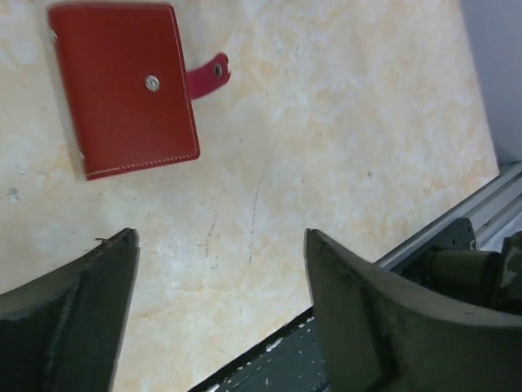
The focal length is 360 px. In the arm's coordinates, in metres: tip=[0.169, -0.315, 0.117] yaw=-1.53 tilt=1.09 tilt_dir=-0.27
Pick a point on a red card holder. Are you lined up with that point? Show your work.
Red card holder: at (131, 89)
Where the gripper would land, going straight down: (139, 239)
Offset right in the image ≈ -0.017 m
Offset up in the image ≈ 0.092 m
Image right, in the arm's axes = (cos(yaw), sin(yaw)) = (cos(-1.53), sin(-1.53)) = (0.041, -0.999)
Image up, in the arm's axes = (-sin(yaw), cos(yaw)) = (0.999, 0.041)
Move = offset right × image right + offset up × image up = -0.017 × (0.041, -0.999) + 0.092 × (0.999, 0.041) = (0.091, 0.021) m
New position = tip + move = (0.169, -0.315) + (0.091, 0.021) = (0.260, -0.294) m
Distance to move = √(0.091² + 0.021²) = 0.093 m
Lined up (within 0.02 m)? 0.093 ≥ 0.02, so no
